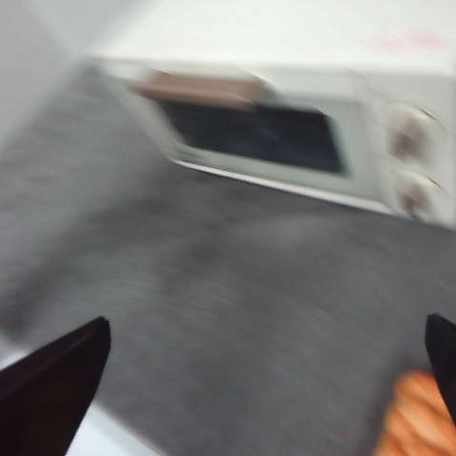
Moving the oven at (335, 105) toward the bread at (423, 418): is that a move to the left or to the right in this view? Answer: Right
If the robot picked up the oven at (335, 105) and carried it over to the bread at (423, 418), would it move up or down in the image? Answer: Down
